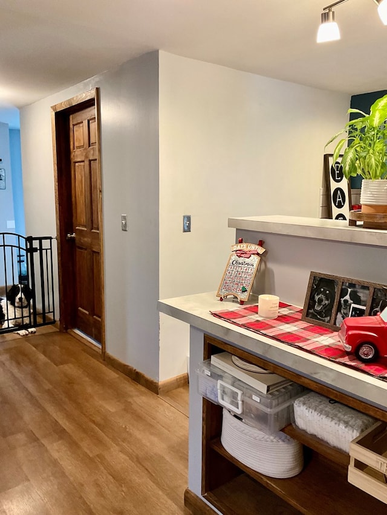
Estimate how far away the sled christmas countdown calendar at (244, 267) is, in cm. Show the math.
Edge pixels: (260, 240), (240, 304)
Actual span ≈ 28.7 cm
Apparent span = √((260 − 240)² + (304 − 240)²) = 67 px
Focal length ≈ 420 px
Depth = focal length × actual span ÷ apparent span = 420 × 28.7 ÷ 67 = 179.9 cm
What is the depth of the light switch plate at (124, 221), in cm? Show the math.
Edge pixels: (123, 214), (124, 231)
Actual span ≈ 12.5 cm
Apparent span = √((124 − 123)² + (231 − 214)²) = 17 px
Depth = focal length × actual span ÷ apparent span = 420 × 12.5 ÷ 17 = 308.8 cm
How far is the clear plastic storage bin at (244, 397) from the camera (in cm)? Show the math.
Edge pixels: (197, 386), (293, 411)
Actual span ≈ 33.5 cm
Apparent span = √((293 − 197)² + (411 − 386)²) = 99 px
Depth = focal length × actual span ÷ apparent span = 420 × 33.5 ÷ 99 = 142.1 cm
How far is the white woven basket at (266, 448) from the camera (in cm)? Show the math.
Edge pixels: (221, 432), (303, 466)
Actual span ≈ 32.0 cm
Apparent span = √((303 − 221)² + (466 − 432)²) = 89 px
Depth = focal length × actual span ÷ apparent span = 420 × 32.0 ÷ 89 = 151.0 cm
